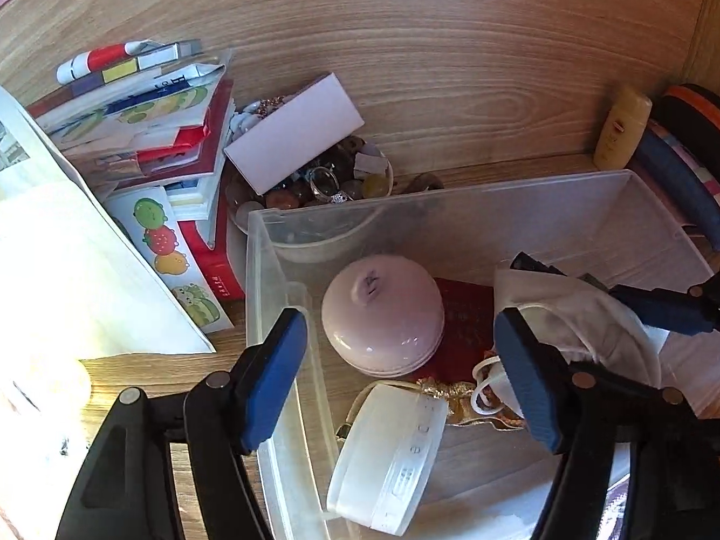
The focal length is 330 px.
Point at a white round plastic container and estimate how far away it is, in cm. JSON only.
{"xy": [388, 451], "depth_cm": 9.1}
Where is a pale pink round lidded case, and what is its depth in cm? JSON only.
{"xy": [382, 317], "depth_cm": 15.2}
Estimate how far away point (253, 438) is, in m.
0.064
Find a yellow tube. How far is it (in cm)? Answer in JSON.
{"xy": [620, 128], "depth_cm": 27.9}
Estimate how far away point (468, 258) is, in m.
0.217
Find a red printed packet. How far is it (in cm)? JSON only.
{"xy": [464, 327], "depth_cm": 18.1}
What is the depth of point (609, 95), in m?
0.294
